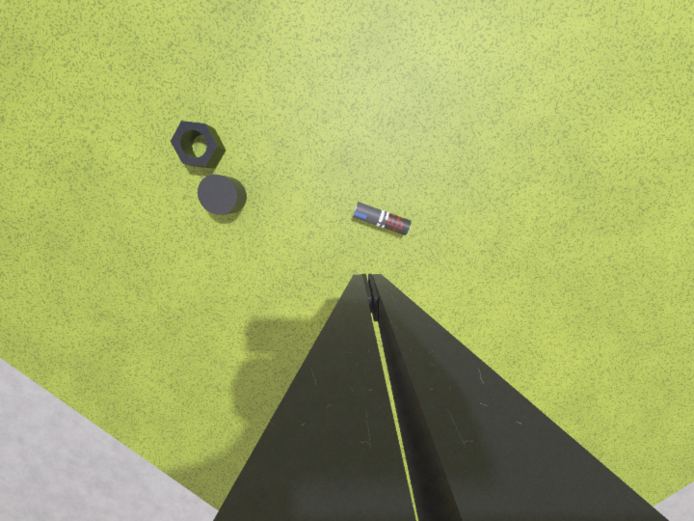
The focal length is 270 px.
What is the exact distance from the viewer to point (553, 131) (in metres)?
0.228

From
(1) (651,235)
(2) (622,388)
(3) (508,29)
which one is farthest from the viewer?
(2) (622,388)

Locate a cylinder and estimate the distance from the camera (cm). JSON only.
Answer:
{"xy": [222, 194], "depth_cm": 21.5}

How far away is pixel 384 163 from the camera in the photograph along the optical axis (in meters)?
0.232

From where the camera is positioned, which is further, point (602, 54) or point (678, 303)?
point (678, 303)

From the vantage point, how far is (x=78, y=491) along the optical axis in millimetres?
1218

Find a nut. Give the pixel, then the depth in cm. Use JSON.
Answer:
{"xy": [187, 140], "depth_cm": 21.9}

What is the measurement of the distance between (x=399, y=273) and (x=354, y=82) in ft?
0.551

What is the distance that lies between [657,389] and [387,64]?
42.6 centimetres

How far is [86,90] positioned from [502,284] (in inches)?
15.73

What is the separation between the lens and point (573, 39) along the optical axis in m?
0.213

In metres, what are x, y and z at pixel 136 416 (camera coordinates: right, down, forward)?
(-0.227, 0.168, 0.287)

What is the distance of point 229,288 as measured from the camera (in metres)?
0.256

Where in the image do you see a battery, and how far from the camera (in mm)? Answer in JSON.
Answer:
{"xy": [382, 218], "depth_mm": 228}

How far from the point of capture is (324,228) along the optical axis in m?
0.244

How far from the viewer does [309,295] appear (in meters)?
0.258

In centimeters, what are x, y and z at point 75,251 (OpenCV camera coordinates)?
(-25.1, -0.8, 24.7)

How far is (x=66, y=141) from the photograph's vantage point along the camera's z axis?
22.6 centimetres

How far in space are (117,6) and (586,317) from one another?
49.0 cm
